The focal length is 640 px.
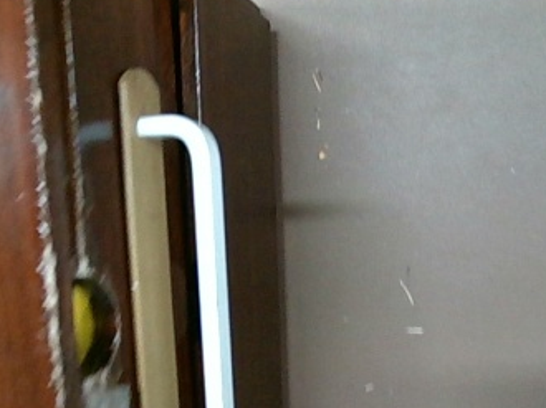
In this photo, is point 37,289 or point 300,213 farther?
point 300,213

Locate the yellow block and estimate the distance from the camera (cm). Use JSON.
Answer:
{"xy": [85, 324], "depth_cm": 23.2}

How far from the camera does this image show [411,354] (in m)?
0.39

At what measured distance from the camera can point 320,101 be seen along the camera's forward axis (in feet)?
1.33

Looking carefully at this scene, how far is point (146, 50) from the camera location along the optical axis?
0.28 m

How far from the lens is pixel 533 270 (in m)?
0.36

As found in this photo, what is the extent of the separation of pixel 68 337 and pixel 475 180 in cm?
24.9

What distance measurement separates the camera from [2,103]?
22.7 cm

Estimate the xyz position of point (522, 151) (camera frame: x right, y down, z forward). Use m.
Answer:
(0.143, -0.030, 0.365)

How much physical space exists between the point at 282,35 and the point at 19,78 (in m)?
0.22

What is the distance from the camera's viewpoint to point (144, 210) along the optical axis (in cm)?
26.4

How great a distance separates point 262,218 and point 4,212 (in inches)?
6.98

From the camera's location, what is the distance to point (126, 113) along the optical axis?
26.0 centimetres

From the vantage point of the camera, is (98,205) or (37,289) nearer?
(37,289)

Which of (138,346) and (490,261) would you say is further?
(490,261)

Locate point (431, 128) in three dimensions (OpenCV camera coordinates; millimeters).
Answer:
(94, -45, 383)

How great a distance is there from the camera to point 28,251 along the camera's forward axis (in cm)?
22.4

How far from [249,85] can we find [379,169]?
93 millimetres
